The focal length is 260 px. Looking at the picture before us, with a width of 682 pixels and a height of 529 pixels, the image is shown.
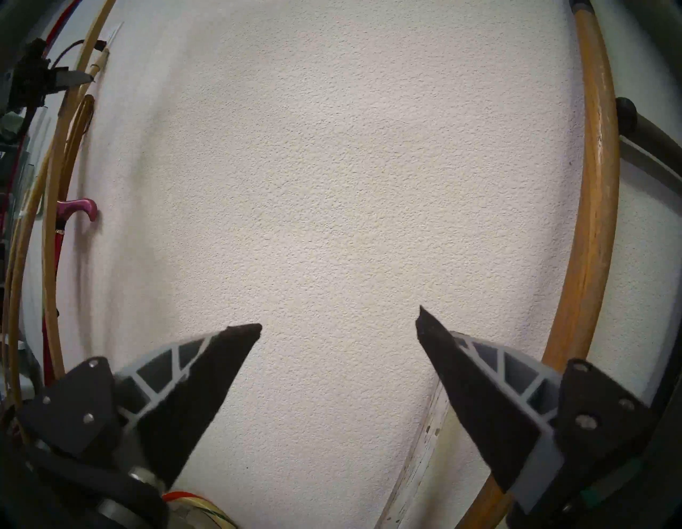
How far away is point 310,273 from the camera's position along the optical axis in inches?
12.32

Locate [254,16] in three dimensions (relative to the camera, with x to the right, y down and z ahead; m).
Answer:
(-0.131, -0.384, 0.341)

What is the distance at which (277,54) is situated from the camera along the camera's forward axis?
0.33m

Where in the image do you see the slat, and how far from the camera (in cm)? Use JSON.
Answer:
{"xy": [417, 465], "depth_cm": 22.3}

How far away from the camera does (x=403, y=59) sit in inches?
11.09

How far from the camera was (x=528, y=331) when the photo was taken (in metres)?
0.25

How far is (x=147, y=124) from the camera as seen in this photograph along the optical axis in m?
0.40

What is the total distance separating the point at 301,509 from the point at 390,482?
15.1 cm

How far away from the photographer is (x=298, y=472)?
0.32m

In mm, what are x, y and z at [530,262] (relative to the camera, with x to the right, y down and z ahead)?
(200, 2, 247)

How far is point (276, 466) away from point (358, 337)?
23.0 cm

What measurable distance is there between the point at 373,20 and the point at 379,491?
608 millimetres

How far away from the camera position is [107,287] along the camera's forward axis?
424 mm

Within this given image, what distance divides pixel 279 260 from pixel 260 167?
125 mm

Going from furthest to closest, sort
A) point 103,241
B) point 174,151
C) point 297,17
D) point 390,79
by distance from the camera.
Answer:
point 103,241
point 174,151
point 297,17
point 390,79

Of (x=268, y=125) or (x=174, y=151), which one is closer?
(x=268, y=125)

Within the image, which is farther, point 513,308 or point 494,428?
point 513,308

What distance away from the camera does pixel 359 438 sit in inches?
11.64
